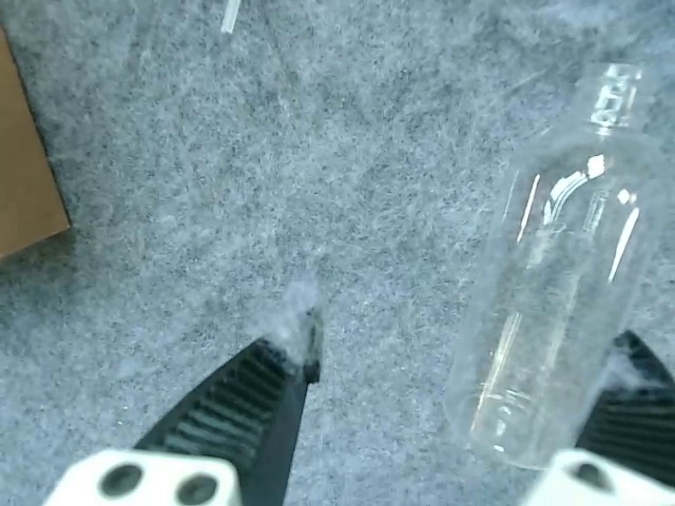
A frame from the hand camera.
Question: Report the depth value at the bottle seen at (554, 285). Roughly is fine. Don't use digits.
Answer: six inches

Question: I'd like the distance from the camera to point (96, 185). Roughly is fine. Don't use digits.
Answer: seven inches

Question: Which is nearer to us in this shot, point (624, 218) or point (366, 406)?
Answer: point (624, 218)

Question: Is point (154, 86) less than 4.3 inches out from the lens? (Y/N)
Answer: N

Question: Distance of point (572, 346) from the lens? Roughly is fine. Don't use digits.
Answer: seven inches

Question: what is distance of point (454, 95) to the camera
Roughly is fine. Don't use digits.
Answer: six inches

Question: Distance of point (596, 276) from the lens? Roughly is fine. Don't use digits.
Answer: six inches

